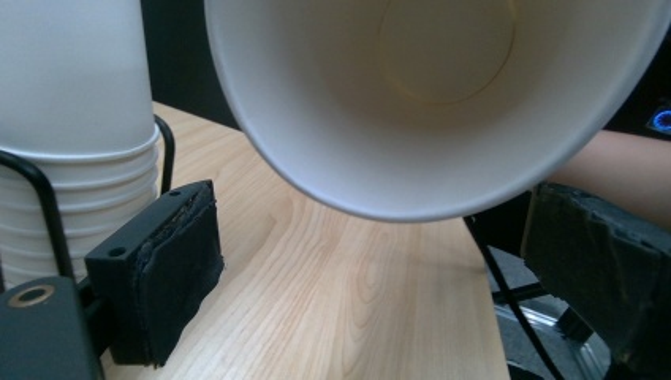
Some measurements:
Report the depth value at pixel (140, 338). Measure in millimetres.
68 millimetres

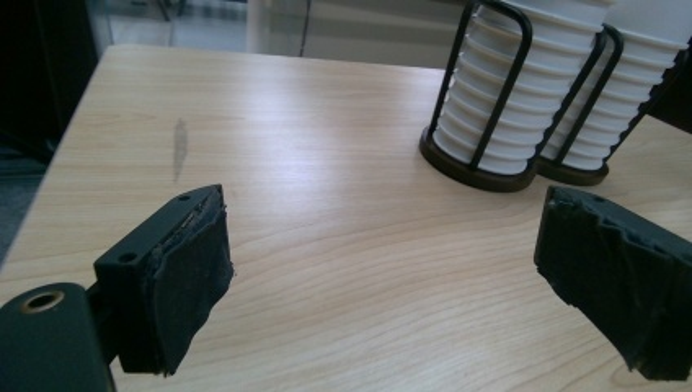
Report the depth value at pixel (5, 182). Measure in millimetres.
1171 millimetres

